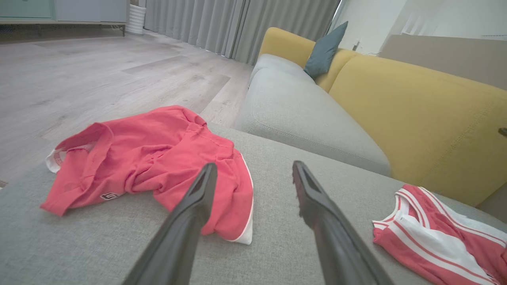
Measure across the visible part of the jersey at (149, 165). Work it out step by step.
True size ~ 25.0 cm
Edges: (53, 150), (251, 181)
Apparent size = sqrt((251 - 53)**2 + (181 - 150)**2) = 200 px
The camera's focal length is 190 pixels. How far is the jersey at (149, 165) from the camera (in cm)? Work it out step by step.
Distance from the camera = focal length * true size / apparent size = 190 * 25.0 / 200 = 23.8 cm
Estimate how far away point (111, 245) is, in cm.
17.2
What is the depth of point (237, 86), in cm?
208.6
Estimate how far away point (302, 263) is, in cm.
20.8
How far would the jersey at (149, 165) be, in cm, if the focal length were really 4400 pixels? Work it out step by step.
Distance from the camera = focal length * true size / apparent size = 4400 * 25.0 / 200 = 550.0 cm
